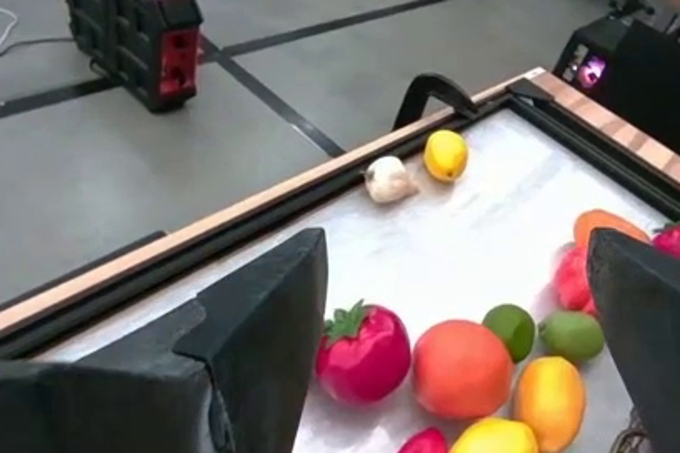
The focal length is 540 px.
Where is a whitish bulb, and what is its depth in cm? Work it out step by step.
Location: (390, 184)
Endpoints: (377, 159), (396, 198)
Size in the image = √((396 − 377)² + (198 − 159)²) = 43 px
Actual size ≈ 4.6 cm
Depth = focal length × actual size / size in the image = 540 × 4.6 / 43 = 57.8 cm
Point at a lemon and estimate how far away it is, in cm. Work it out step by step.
Location: (445, 145)
Endpoints: (445, 130), (445, 180)
Size in the image = 180 − 130 = 50 px
Actual size ≈ 5.9 cm
Depth = focal length × actual size / size in the image = 540 × 5.9 / 50 = 63.7 cm
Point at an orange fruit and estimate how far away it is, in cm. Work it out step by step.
Location: (464, 367)
Endpoints: (414, 369), (512, 369)
Size in the image = 512 − 414 = 98 px
Actual size ≈ 7.6 cm
Depth = focal length × actual size / size in the image = 540 × 7.6 / 98 = 41.9 cm
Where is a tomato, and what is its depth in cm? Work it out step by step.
Location: (364, 348)
Endpoints: (350, 404), (379, 307)
Size in the image = √((379 − 350)² + (404 − 307)²) = 101 px
Actual size ≈ 7.0 cm
Depth = focal length × actual size / size in the image = 540 × 7.0 / 101 = 37.4 cm
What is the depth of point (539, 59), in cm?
335.8
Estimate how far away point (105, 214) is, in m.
1.547
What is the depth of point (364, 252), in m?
0.527
